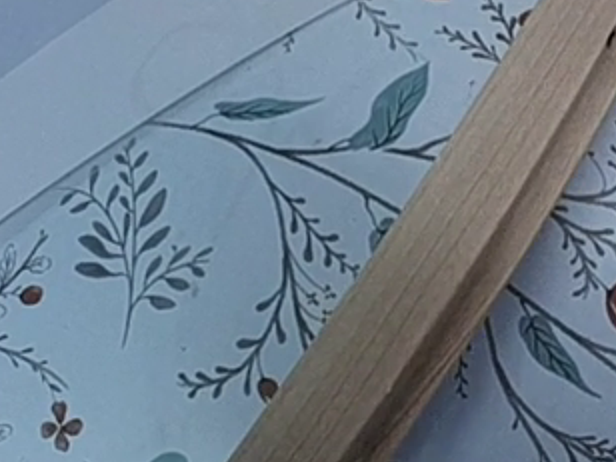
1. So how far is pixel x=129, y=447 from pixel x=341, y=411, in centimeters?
6.4 cm
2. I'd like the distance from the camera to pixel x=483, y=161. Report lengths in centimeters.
13.1 cm
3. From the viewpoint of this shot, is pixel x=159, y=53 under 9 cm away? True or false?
False
